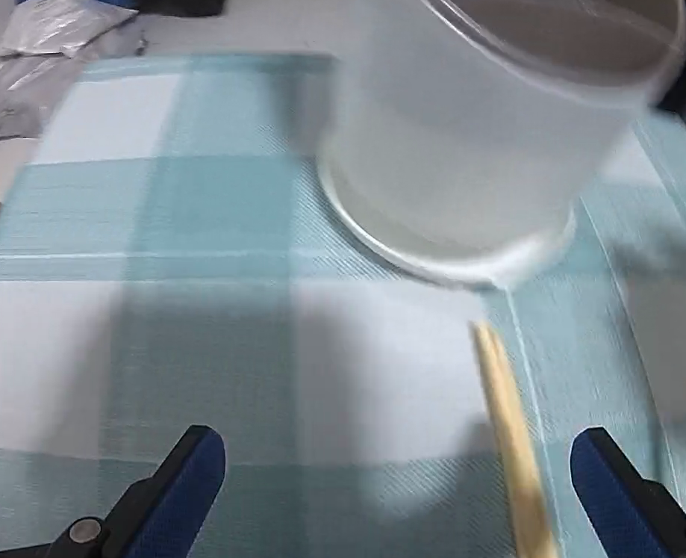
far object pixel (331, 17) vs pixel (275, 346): pixel (331, 17)
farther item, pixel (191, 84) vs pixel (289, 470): pixel (191, 84)
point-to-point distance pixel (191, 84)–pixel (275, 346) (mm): 188
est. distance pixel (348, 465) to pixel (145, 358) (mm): 91
